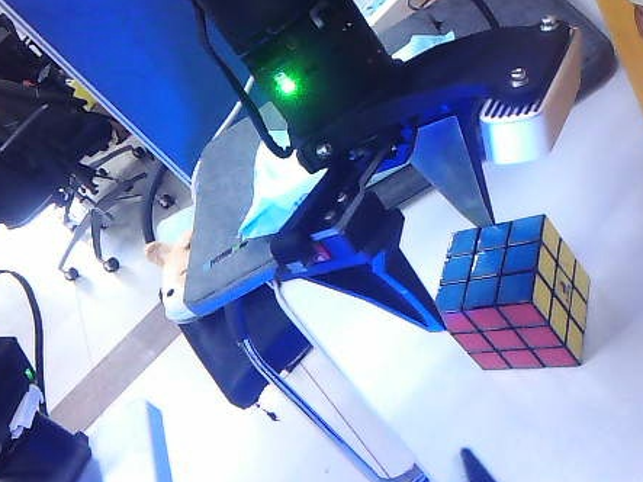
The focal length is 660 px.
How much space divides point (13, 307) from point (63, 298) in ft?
0.846

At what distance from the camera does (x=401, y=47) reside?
672 mm

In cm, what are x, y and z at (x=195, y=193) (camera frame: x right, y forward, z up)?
(-14.0, 73.6, 5.3)

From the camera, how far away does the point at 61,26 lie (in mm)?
729

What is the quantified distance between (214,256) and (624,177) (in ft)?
1.152

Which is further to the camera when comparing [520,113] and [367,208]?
[367,208]

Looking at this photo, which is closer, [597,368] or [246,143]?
[597,368]

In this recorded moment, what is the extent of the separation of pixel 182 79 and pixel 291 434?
114.3cm

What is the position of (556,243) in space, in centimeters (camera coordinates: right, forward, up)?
(12.4, 34.7, -0.1)

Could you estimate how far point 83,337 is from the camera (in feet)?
9.352

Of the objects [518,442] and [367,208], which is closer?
[367,208]

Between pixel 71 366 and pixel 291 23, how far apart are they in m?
2.737

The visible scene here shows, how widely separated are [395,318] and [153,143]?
1.557ft

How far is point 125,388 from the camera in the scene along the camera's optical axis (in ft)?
7.763

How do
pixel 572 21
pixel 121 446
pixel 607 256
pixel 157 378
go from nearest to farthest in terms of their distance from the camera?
pixel 607 256, pixel 572 21, pixel 121 446, pixel 157 378

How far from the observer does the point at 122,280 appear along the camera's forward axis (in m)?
2.987

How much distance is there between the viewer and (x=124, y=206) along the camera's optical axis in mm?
3545

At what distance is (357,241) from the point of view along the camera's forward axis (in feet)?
0.826

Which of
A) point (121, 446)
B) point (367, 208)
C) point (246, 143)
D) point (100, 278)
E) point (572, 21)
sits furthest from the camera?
point (100, 278)

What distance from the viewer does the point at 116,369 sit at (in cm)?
249.0

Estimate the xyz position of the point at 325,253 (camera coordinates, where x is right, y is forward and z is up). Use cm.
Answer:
(0.2, 25.9, -0.5)

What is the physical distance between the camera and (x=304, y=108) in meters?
0.279

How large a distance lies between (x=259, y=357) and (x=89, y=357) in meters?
1.823
